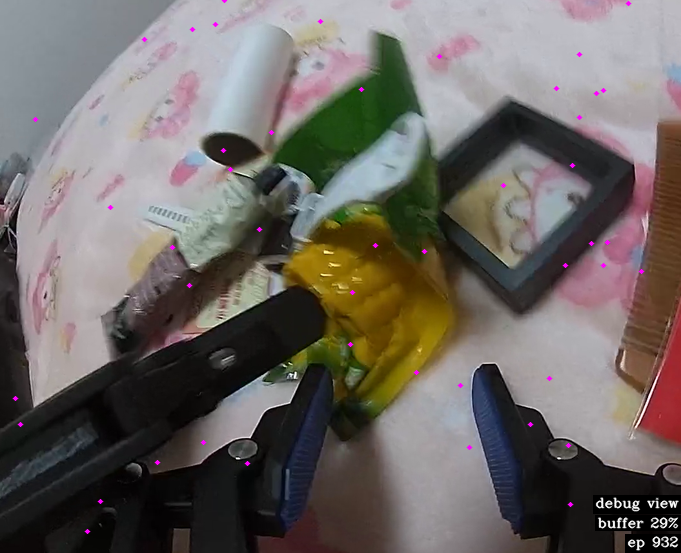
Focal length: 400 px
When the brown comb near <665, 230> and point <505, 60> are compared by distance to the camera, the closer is the brown comb near <665, 230>.
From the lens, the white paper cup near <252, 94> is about 226 mm away.
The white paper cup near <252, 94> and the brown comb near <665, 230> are 230 mm apart.
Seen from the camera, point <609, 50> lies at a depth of 147 mm.
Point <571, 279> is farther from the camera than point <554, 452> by 51 mm.
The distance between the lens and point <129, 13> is 1430 mm.
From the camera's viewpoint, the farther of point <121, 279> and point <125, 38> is point <125, 38>.
